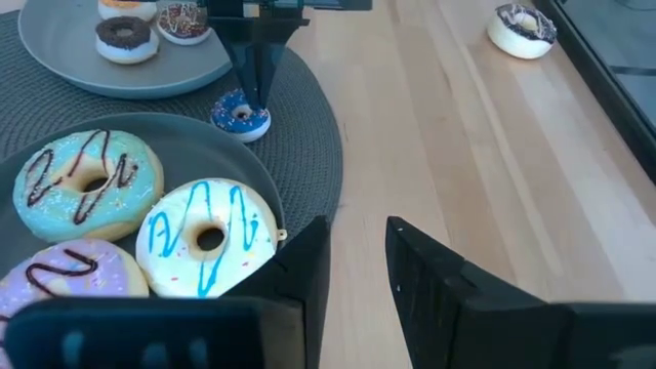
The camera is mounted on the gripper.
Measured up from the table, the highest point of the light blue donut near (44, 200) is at 0.037 meters.
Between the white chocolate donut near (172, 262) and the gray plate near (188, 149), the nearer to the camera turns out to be the white chocolate donut.
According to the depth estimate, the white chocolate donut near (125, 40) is 0.286 meters from the camera.
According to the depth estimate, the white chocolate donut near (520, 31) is 0.392 meters from the camera.
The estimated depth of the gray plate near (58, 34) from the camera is 0.299 meters.
